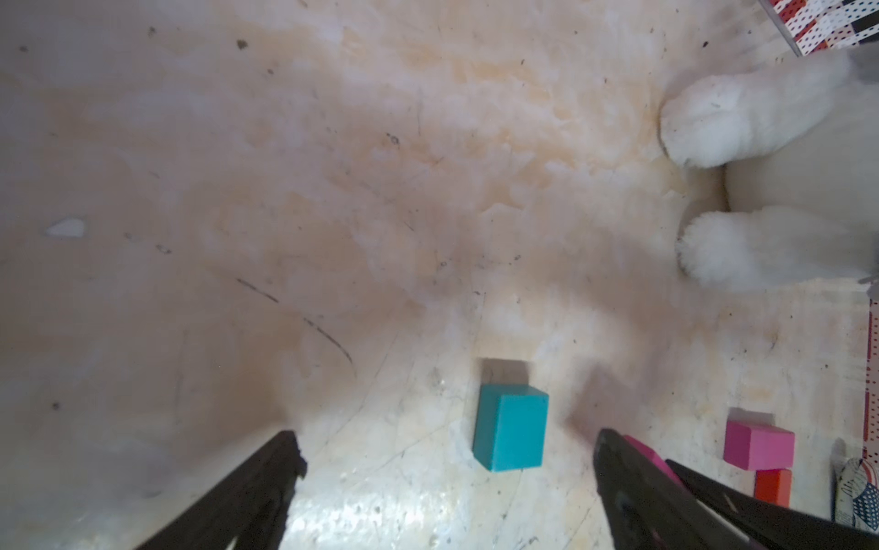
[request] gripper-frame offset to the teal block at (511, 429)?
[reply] right by 2.9 centimeters, down by 2.7 centimeters and forward by 2.7 centimeters
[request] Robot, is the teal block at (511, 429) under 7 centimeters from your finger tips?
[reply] yes
